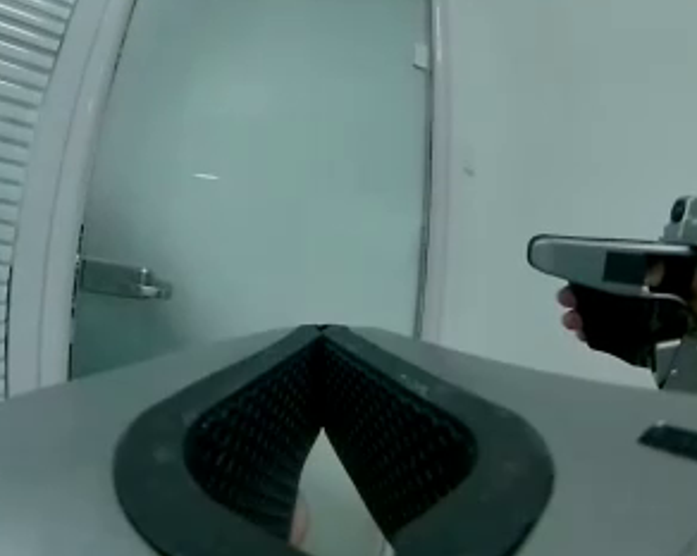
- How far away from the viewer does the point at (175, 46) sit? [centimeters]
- 41.7 cm
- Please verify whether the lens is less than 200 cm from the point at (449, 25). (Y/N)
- Y
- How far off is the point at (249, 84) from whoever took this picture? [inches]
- 20.9 in
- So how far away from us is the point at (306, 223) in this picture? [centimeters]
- 69.1 cm
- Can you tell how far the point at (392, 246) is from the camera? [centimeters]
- 93.4 cm
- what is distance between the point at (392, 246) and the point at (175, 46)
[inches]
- 27.0 in
